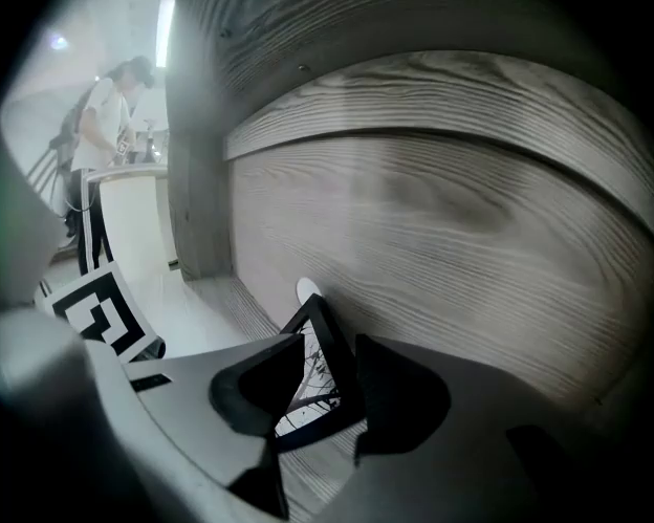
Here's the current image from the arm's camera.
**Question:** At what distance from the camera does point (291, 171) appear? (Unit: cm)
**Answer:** The z-distance from the camera to point (291, 171) is 15.7 centimeters.

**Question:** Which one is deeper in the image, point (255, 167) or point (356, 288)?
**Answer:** Of point (356, 288) and point (255, 167), the one with the larger depth is point (255, 167).

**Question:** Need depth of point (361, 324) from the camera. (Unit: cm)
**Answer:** In this image, the depth of point (361, 324) is roughly 14.0 centimeters.

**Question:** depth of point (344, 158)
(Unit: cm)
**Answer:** Seen from the camera, point (344, 158) lies at a depth of 11.3 centimeters.

